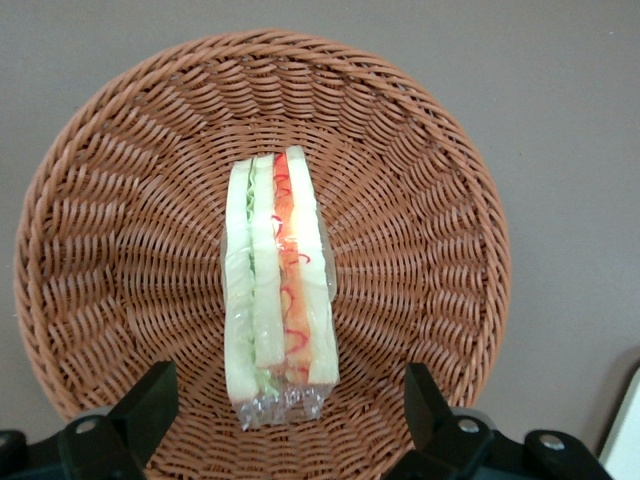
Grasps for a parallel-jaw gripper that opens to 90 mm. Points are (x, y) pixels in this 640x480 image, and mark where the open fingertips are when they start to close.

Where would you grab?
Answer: [[203, 285], [350, 260]]

